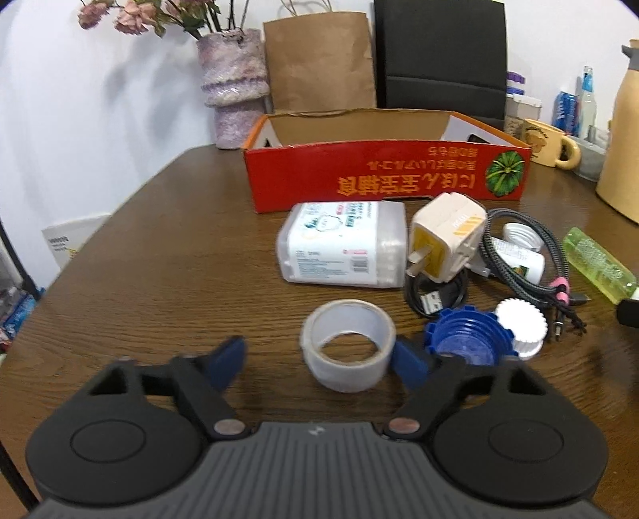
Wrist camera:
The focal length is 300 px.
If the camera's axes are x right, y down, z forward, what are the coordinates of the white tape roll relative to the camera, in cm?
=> (1.8, 4.6, 16.8)
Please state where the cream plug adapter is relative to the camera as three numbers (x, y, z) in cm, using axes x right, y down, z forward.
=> (7.2, -1.6, 15.4)
